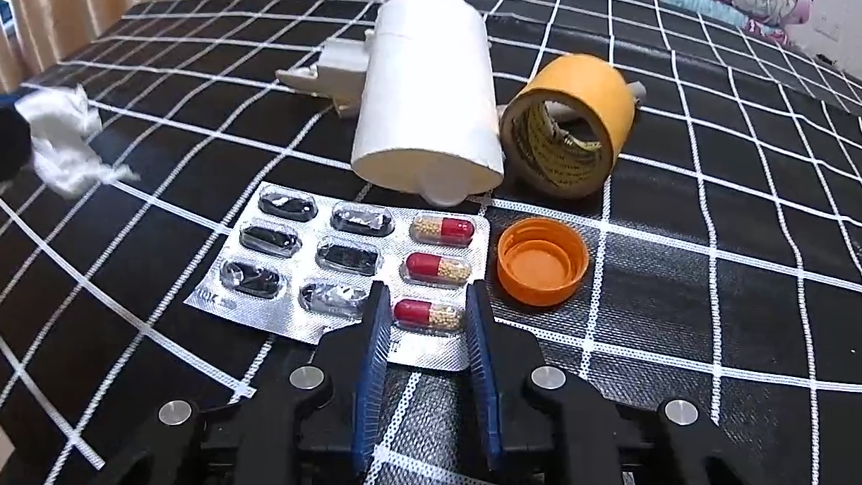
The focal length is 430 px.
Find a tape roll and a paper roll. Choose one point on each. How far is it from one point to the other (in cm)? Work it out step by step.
Tape roll: pixel (563, 164), depth ~ 16.5 cm
Paper roll: pixel (426, 138), depth ~ 14.9 cm
Offset across the image ~ 5.4 cm
Depth offset = 16.5 - 14.9 = 1.6 cm
Total distance = sqrt(offset across the image**2 + depth offset**2) = sqrt(5.4**2 + 1.6**2) = 5.6 cm
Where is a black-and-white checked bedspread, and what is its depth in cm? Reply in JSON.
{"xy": [779, 272], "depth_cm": 13.9}
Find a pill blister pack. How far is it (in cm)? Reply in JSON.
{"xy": [296, 266], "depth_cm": 14.2}
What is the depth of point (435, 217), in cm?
14.9
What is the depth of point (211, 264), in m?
0.15
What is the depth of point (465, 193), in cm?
16.2
